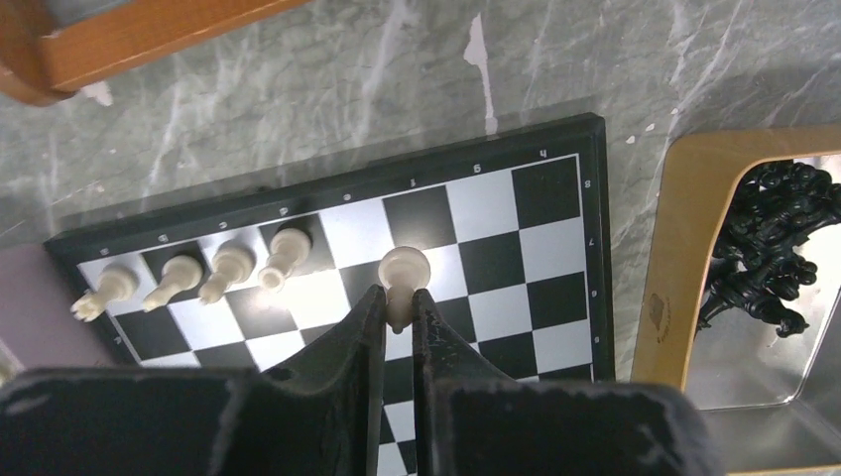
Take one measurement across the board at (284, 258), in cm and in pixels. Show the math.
Actual span ≈ 28.3 cm
Edges: (60, 267), (609, 246)
Span in pixels = √((609 - 60)² + (267 - 246)²) = 549 px
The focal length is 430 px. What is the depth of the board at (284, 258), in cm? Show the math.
Distance from the camera = focal length × actual span / span in pixels = 430 × 28.3 / 549 = 22.2 cm
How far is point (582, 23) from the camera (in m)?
0.194
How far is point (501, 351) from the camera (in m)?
0.246
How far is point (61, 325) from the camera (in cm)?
22.2
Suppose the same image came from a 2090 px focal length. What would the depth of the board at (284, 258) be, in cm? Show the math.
Distance from the camera = focal length × actual span / span in pixels = 2090 × 28.3 / 549 = 107.7 cm
